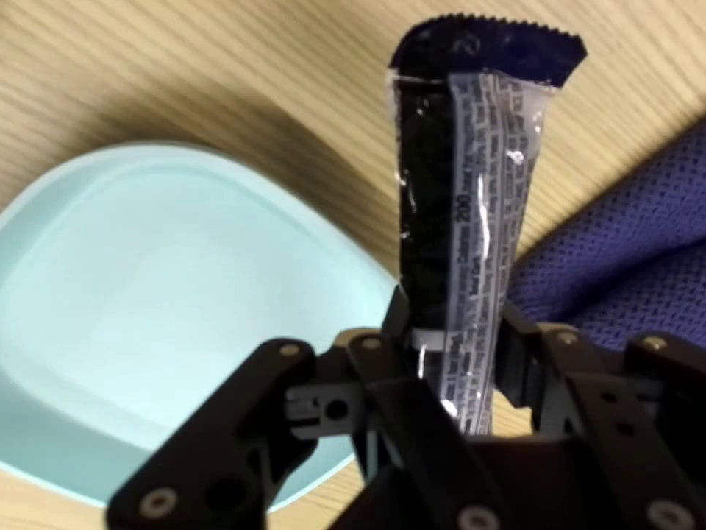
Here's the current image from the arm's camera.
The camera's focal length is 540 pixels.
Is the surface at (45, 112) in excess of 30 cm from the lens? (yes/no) no
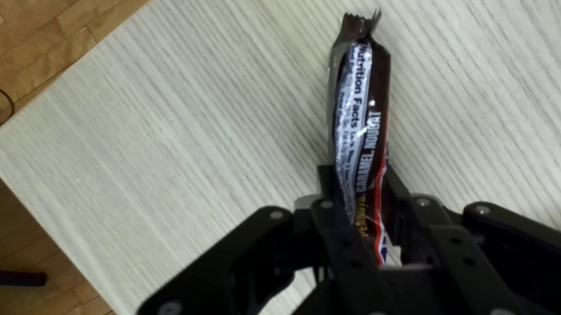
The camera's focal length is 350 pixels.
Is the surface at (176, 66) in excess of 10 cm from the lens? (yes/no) yes
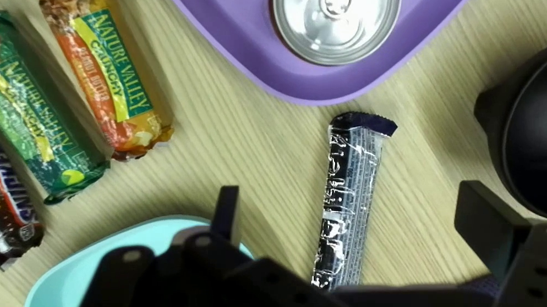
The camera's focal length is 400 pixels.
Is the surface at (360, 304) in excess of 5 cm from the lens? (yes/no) yes
